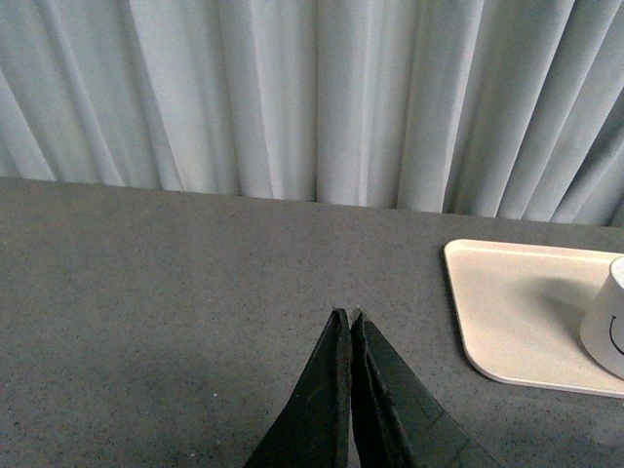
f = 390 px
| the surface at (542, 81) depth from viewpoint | 47 cm |
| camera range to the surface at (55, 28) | 53 cm |
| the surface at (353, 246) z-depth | 55 cm |
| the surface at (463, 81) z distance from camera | 49 cm |
